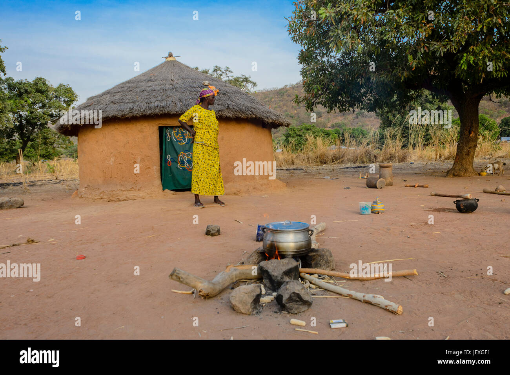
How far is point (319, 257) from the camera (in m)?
2.799
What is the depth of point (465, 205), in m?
4.559
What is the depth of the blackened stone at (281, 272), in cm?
245.5
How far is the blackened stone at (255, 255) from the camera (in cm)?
290.2
